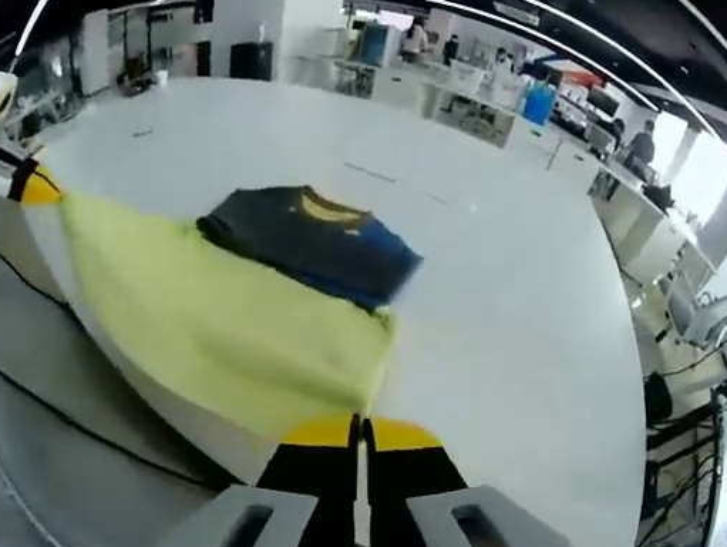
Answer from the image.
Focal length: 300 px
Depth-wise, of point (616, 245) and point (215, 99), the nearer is point (215, 99).
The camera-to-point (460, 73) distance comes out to 6.1 ft.
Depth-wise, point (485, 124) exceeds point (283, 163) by 11.5 ft.
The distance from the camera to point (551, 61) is 12.1 ft.
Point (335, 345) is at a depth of 1.0 ft.
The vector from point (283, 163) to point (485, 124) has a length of 15.1 ft.
